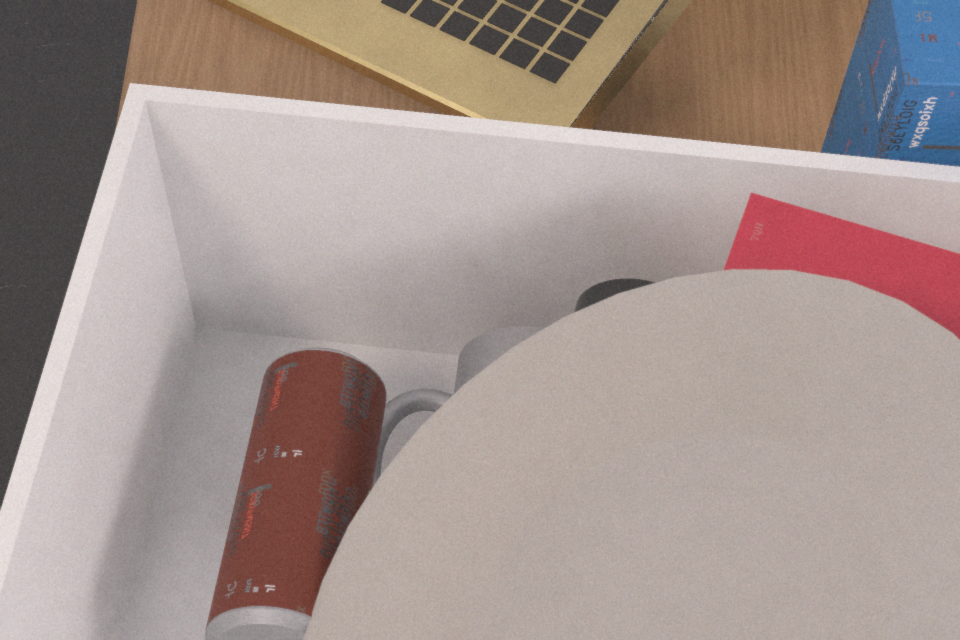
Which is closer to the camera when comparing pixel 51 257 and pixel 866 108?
pixel 866 108

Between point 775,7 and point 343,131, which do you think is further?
point 775,7

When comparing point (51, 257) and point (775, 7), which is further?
point (51, 257)

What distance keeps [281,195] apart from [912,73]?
26.2 cm

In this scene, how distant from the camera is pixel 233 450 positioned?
2.447ft

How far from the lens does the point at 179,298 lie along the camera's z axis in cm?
74.0

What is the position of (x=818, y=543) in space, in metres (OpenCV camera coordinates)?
(0.109, 0.072, 0.518)

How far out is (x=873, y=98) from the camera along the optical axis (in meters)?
0.664

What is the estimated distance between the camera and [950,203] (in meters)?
0.641

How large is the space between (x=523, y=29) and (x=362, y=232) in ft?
0.752

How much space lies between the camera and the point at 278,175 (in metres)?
0.674

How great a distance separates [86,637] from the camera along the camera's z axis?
640mm

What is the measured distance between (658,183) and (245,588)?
0.749ft

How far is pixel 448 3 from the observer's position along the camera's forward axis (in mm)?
891

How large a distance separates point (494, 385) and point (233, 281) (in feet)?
0.601

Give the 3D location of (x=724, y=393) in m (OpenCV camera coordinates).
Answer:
(0.086, 0.026, 0.569)

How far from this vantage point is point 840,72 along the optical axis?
2.912 ft
